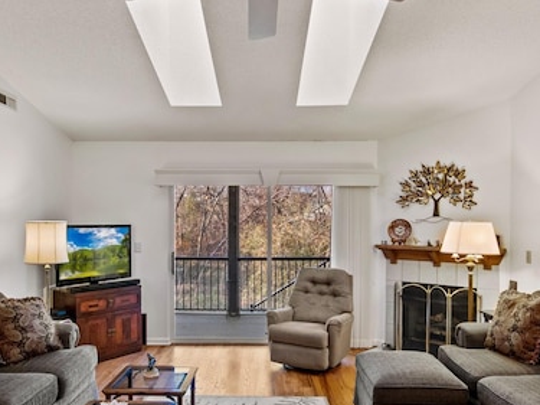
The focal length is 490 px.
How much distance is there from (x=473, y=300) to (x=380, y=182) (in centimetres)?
168

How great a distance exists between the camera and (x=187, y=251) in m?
6.97

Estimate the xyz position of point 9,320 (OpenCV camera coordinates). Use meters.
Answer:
(-1.85, 0.84, 3.29)

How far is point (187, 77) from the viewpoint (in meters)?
4.81

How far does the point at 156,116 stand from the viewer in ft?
16.8

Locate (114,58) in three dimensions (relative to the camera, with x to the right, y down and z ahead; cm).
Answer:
(-128, -118, 396)

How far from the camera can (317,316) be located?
518cm

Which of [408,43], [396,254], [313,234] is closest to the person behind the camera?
[408,43]

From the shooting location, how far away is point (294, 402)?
13.2 ft

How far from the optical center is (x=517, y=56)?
420 centimetres

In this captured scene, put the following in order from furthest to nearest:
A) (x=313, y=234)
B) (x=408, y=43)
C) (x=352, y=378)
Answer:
(x=313, y=234) > (x=352, y=378) > (x=408, y=43)

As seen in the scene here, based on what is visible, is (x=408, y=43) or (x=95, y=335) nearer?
(x=408, y=43)

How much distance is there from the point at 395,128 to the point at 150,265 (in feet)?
10.6

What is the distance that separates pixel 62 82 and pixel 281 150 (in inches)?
104

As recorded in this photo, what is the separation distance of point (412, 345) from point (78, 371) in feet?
12.2

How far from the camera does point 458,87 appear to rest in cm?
471

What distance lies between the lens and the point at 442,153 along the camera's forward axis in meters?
5.49

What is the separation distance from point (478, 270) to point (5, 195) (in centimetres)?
464

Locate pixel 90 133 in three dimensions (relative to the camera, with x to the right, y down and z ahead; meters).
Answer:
(-2.11, -0.80, 5.58)

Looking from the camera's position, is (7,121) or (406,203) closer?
(7,121)

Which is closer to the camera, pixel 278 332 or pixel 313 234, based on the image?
pixel 278 332

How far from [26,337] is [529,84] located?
4.71 m

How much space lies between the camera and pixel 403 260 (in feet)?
18.5
